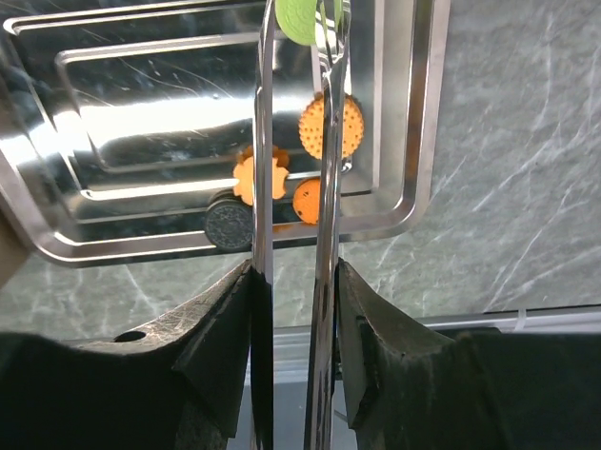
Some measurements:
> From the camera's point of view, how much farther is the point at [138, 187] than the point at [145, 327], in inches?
around 8.9 inches
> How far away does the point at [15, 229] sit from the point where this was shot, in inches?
around 12.5 inches
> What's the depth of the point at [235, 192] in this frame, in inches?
around 11.8 inches
